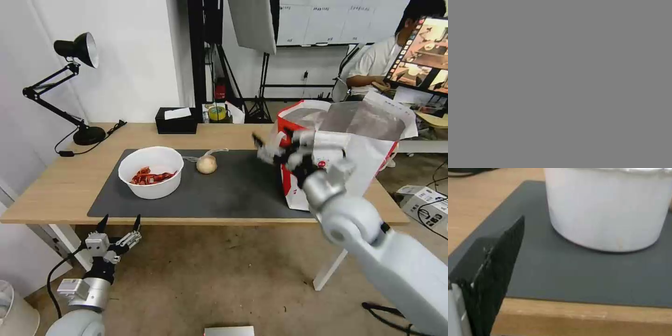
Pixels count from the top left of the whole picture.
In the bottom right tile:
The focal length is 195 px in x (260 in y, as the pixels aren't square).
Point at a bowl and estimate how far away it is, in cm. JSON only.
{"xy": [612, 196], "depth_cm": 23.8}
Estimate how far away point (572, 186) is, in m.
0.243
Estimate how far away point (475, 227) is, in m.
0.320
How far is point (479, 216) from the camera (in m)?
0.354
